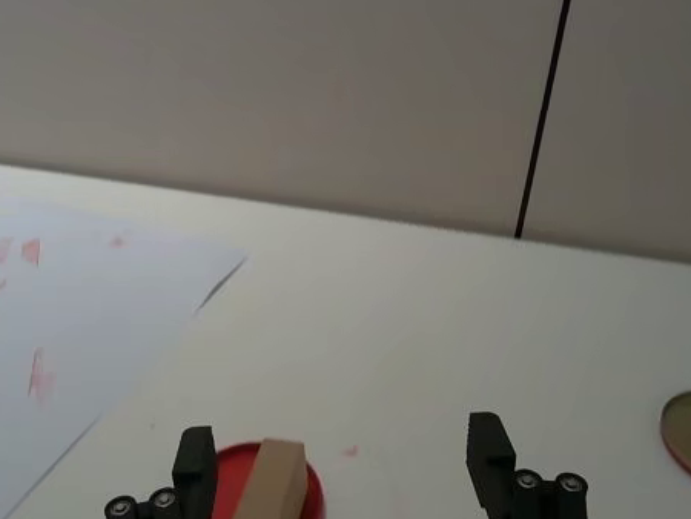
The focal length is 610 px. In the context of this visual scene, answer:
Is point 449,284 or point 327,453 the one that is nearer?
point 327,453

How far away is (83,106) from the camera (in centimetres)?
47.9

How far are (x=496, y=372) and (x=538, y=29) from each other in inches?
7.85

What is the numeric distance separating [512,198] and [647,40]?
123mm

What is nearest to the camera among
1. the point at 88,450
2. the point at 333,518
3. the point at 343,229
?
the point at 333,518

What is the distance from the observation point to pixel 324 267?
0.409m

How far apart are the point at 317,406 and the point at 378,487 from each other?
57 mm

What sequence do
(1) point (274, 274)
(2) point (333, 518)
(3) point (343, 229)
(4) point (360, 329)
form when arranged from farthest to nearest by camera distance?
(3) point (343, 229)
(1) point (274, 274)
(4) point (360, 329)
(2) point (333, 518)

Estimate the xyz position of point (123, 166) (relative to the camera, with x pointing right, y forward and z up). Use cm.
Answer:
(-18.5, 50.2, 7.7)

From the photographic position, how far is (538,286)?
39.0cm

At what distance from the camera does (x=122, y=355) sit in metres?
0.345

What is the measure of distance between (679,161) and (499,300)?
0.453 feet

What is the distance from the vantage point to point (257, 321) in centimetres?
36.8

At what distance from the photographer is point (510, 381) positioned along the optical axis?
330 mm

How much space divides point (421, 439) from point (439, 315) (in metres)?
0.092

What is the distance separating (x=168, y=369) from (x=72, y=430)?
59mm

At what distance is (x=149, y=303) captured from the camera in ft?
1.247

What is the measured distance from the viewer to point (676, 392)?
1.071 feet

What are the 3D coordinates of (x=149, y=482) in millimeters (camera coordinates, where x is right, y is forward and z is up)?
(-92, 277, -105)

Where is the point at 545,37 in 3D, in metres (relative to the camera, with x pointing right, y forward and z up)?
(0.117, 0.360, 0.129)

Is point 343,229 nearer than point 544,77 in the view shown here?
No

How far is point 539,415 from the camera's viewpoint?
0.313 metres

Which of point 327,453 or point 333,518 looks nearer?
point 333,518
